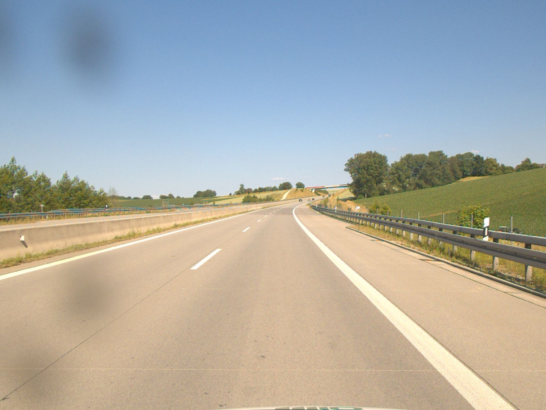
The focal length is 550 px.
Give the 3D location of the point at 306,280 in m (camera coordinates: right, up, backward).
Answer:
(0.67, -1.45, -11.11)

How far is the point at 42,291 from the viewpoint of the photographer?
9643mm

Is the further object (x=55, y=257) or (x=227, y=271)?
(x=55, y=257)

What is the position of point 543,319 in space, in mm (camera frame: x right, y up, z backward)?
(3686, -1493, -7420)

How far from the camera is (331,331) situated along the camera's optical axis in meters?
6.73

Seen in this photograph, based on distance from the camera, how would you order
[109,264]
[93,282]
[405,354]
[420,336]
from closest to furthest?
[405,354], [420,336], [93,282], [109,264]

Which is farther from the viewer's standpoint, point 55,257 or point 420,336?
point 55,257

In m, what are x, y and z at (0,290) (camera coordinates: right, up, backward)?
(-4.70, -1.41, -9.67)

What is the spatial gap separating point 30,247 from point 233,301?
8.87 m

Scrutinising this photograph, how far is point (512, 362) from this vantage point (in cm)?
537

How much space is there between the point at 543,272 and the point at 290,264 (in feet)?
19.6

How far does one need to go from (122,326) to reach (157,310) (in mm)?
1106

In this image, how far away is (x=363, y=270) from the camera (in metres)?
13.1

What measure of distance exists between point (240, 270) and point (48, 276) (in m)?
4.09

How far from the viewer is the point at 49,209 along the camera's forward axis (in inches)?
2396

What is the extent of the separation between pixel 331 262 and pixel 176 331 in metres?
8.39

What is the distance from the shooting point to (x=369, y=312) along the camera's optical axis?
7883 mm

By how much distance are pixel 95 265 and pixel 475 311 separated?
30.5ft

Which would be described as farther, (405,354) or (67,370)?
(405,354)

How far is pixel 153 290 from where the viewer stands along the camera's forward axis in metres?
9.74

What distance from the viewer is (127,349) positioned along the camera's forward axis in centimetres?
583

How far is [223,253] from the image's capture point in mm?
17371

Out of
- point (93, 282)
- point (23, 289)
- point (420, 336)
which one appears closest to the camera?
point (420, 336)
